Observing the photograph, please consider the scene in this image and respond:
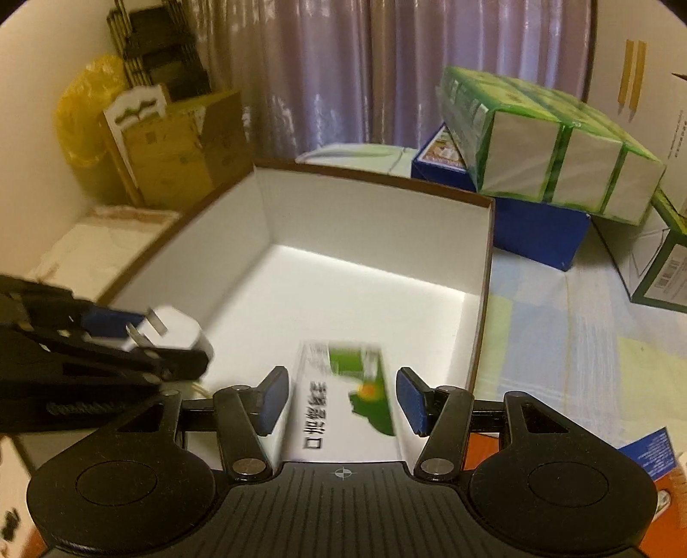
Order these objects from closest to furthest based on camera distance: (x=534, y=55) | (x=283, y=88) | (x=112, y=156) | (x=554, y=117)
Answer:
(x=554, y=117), (x=534, y=55), (x=112, y=156), (x=283, y=88)

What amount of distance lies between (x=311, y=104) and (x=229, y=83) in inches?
19.36

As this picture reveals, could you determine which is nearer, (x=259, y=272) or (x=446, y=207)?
(x=446, y=207)

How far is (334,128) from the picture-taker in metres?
1.404

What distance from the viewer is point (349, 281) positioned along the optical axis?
0.346 m

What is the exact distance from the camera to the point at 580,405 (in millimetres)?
226

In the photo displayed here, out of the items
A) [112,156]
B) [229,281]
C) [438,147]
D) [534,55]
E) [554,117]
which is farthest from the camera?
[112,156]

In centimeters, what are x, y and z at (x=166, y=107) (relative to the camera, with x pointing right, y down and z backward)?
(-76.1, -81.4, -104.8)

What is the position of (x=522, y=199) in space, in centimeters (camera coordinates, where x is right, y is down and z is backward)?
(18.9, -10.2, -29.1)

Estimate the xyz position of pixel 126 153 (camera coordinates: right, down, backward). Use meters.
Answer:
(-0.811, -0.537, -0.912)

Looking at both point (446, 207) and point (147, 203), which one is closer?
point (446, 207)

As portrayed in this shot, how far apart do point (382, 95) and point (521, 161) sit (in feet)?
3.662

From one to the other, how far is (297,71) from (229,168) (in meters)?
0.660

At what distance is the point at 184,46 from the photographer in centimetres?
116.6

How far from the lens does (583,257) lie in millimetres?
356

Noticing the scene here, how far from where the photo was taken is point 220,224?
0.295m

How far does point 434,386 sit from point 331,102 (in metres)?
1.438

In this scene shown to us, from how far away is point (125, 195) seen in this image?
1.091 metres

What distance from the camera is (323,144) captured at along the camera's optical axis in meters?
1.488

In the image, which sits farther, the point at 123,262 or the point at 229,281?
the point at 123,262

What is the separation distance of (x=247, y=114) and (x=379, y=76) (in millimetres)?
776

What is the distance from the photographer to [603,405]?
220mm

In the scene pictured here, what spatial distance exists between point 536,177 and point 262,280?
31.8cm
